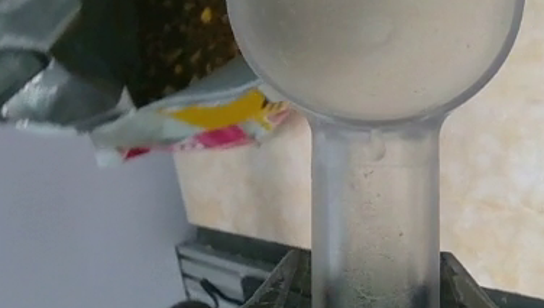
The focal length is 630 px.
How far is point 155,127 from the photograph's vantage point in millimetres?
423

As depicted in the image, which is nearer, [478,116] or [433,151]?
[433,151]

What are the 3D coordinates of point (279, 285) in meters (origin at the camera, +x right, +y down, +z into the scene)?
(0.002, 0.024, 0.118)

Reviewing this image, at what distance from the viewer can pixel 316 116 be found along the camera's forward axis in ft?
0.381

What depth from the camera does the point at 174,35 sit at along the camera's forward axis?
44.5 cm

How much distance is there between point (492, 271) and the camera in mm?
436

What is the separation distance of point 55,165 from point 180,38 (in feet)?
1.659

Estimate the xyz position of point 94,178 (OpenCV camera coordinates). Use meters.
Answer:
(-0.235, 0.035, 0.915)

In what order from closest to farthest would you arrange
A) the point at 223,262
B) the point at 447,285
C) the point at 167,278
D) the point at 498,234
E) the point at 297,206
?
the point at 447,285 → the point at 498,234 → the point at 297,206 → the point at 223,262 → the point at 167,278

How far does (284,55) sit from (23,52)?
1.102 ft

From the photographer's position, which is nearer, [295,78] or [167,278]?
[295,78]

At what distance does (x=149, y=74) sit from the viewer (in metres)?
0.458

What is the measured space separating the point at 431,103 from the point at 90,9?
352 millimetres

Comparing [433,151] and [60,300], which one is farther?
[60,300]

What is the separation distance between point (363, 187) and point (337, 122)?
0.042ft

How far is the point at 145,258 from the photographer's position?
94.9cm

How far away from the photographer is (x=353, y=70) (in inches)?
4.32

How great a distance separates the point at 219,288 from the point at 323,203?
76.6 cm

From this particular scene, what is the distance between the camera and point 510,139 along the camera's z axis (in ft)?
1.303

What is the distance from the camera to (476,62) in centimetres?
10.9

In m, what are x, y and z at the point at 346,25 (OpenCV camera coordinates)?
(0.013, -0.022, 0.109)

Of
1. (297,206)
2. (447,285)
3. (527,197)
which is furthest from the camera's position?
(297,206)

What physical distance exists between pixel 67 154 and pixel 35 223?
0.098 meters
